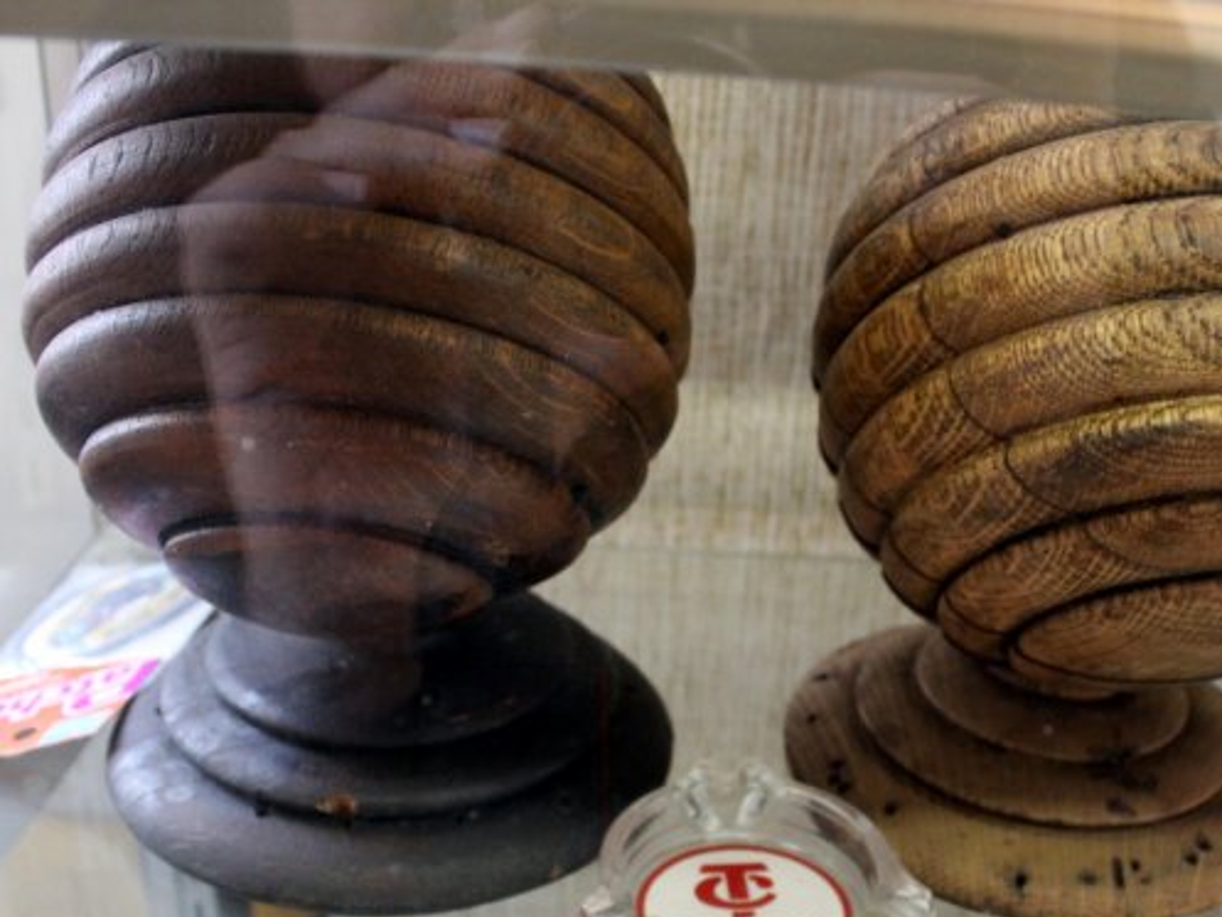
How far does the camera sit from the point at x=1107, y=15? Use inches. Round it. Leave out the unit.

17

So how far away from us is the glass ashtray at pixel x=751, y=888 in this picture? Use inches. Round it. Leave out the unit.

23

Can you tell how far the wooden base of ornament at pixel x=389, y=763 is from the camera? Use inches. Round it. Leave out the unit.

24

